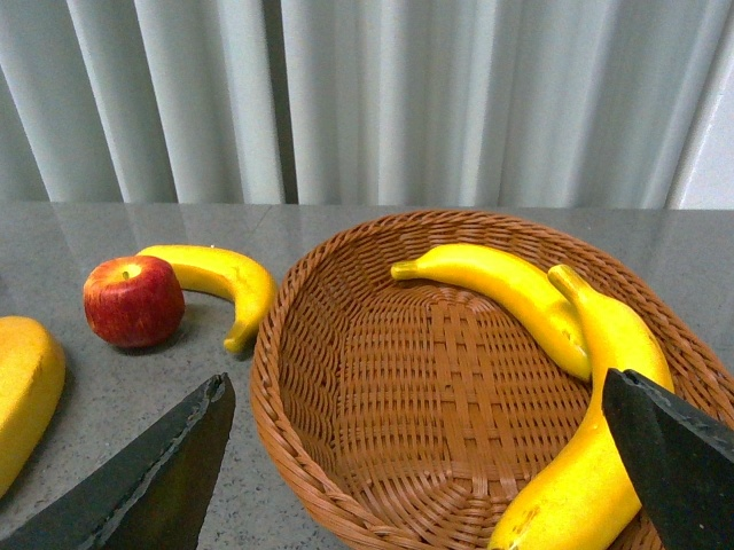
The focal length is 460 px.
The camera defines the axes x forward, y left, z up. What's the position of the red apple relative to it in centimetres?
(33.2, 17.1, -1.0)
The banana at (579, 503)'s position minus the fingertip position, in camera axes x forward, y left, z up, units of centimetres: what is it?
(8.2, -7.8, -6.8)
